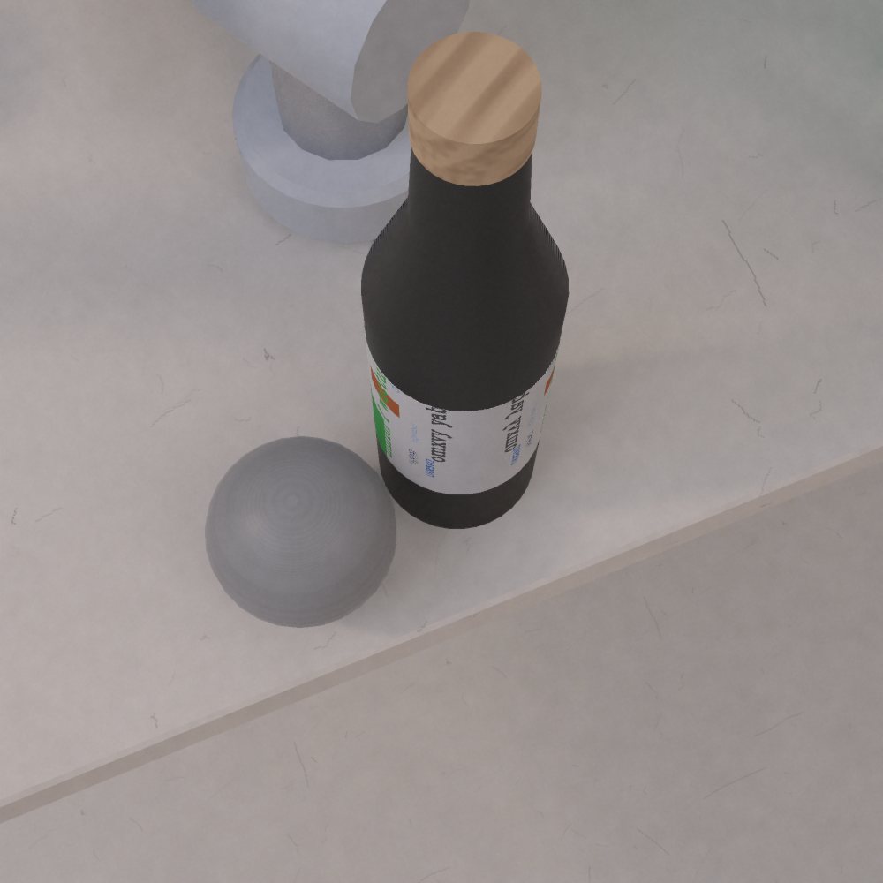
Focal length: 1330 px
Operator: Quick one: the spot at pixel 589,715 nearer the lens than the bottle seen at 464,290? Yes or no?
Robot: No
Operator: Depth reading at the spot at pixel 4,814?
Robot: Looks like 48 cm.
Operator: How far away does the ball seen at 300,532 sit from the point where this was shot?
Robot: I'd say 43 cm.
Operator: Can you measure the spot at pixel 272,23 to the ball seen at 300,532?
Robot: They're about 17 cm apart.
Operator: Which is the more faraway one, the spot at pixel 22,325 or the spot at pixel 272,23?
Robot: It's the spot at pixel 22,325.
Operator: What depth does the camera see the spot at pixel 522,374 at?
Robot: Somewhere near 38 cm.
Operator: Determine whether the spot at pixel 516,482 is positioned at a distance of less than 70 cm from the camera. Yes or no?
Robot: Yes
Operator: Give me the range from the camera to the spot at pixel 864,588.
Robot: It's about 128 cm away.
